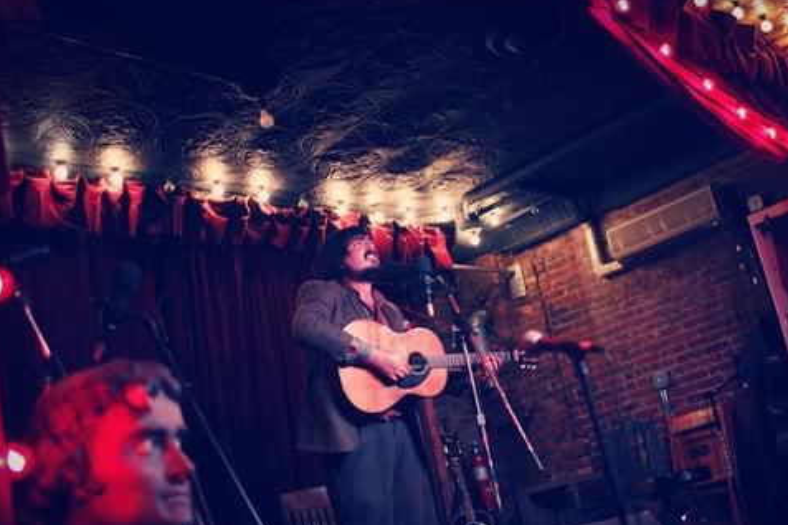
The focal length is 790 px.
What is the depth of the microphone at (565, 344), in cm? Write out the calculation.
Edges: (520, 338), (604, 350)
True size across the view ≈ 32.4 cm
Size in the image = √((604 - 520)² + (350 - 338)²) = 85 px
Depth = focal length · true size / size in the image = 790 · 32.4 / 85 = 301.1 cm
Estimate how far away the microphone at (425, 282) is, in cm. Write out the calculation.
Edges: (421, 254), (433, 317)
True size across the view ≈ 36.0 cm
Size in the image = √((433 - 421)² + (317 - 254)²) = 64 px
Depth = focal length · true size / size in the image = 790 · 36.0 / 64 = 444.4 cm
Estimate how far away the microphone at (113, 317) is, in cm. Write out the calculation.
Edges: (140, 267), (92, 357)
True size across the view ≈ 30.0 cm
Size in the image = √((140 - 92)² + (357 - 267)²) = 102 px
Depth = focal length · true size / size in the image = 790 · 30.0 / 102 = 232.4 cm
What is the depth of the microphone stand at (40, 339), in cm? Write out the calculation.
Edges: (22, 291), (57, 379)
True size across the view ≈ 29.4 cm
Size in the image = √((57 - 22)² + (379 - 291)²) = 95 px
Depth = focal length · true size / size in the image = 790 · 29.4 / 95 = 244.5 cm
